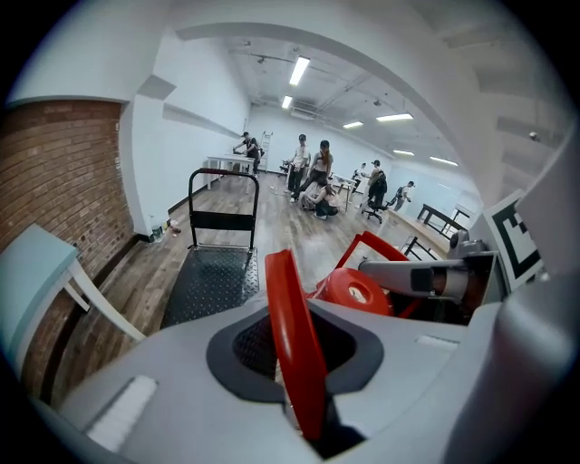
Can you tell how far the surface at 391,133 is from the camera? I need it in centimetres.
Approximately 419.8 centimetres

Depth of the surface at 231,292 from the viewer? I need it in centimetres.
Approximately 79.9 centimetres

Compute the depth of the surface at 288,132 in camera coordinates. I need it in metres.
Approximately 4.924 metres

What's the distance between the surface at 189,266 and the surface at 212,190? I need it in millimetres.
Approximately 2332 millimetres

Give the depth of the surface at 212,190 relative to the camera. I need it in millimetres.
Approximately 2669 millimetres

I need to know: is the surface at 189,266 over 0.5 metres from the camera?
Yes

